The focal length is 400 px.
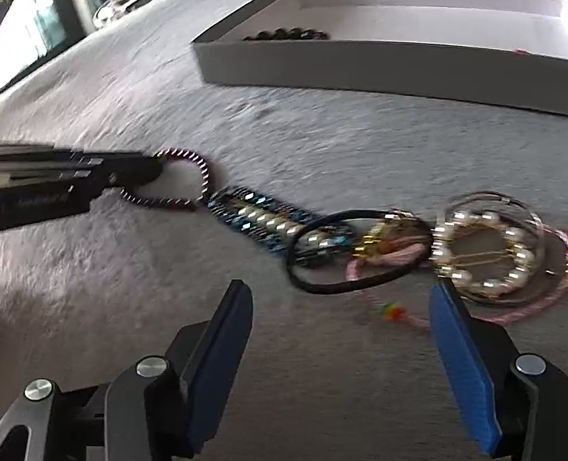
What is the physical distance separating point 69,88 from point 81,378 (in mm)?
363

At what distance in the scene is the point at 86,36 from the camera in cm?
187.0

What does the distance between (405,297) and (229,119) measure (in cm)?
17.2

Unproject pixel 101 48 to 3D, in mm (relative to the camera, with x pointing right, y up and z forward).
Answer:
(-246, 227, 450)

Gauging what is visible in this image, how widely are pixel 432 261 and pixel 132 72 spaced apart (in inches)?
14.07

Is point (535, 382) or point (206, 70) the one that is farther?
point (206, 70)

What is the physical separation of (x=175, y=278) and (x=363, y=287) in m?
0.081

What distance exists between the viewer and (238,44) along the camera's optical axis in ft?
0.842

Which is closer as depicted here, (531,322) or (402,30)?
(531,322)

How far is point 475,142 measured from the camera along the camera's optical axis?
0.191 meters

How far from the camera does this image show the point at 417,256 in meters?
0.148

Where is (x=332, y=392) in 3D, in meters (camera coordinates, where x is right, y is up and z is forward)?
(0.014, -0.053, 0.123)

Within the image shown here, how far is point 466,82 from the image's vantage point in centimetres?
20.6

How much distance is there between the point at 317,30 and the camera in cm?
34.2

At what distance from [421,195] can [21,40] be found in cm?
229.3

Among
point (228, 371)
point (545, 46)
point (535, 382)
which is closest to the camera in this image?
point (535, 382)

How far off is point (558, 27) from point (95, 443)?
410 mm

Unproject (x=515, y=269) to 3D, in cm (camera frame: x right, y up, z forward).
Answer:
(8.7, -1.7, 13.5)

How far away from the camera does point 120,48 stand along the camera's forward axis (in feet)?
1.430

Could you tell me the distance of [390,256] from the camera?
0.495ft

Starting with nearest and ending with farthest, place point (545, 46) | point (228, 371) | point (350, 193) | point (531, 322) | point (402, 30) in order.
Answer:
point (228, 371)
point (531, 322)
point (350, 193)
point (545, 46)
point (402, 30)

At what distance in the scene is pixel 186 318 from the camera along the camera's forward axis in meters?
0.155
